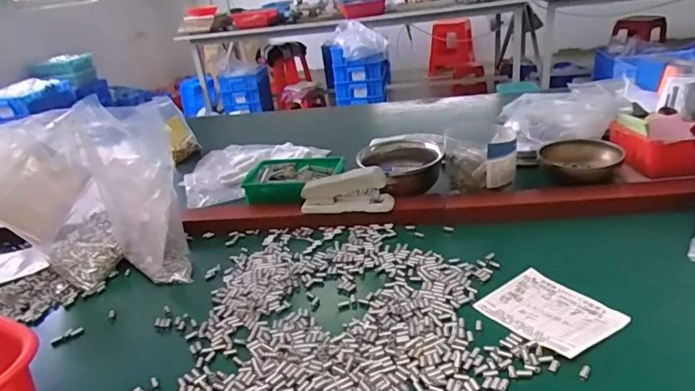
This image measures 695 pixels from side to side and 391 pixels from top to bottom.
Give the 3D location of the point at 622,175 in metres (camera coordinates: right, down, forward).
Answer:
(0.361, -0.026, 0.625)

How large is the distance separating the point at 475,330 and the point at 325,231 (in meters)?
0.259

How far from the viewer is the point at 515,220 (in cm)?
66.8

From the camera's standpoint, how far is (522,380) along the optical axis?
0.388 m

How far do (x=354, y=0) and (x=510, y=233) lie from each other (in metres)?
2.216

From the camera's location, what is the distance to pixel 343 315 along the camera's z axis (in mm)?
495

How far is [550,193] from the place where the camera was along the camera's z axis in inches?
26.36

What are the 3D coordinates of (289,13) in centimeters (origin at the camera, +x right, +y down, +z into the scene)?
(-33.6, -104.8, 274.7)

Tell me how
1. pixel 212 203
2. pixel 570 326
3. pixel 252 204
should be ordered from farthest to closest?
pixel 212 203, pixel 252 204, pixel 570 326

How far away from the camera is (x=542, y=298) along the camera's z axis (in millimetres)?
476

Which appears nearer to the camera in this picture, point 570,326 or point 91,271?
point 570,326

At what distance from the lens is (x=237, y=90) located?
2812 millimetres

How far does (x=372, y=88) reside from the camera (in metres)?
2.622

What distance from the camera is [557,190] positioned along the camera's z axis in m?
0.666

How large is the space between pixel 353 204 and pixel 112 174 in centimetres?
30.7

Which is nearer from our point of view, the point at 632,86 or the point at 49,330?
the point at 49,330

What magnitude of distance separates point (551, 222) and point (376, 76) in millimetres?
2035

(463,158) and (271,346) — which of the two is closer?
(271,346)

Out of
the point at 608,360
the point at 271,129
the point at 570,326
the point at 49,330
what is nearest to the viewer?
the point at 608,360

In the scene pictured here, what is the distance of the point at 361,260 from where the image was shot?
570 millimetres

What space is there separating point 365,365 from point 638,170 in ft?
1.517

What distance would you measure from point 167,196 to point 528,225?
481 mm

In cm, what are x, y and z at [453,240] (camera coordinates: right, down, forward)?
(13.8, 5.8, 62.0)
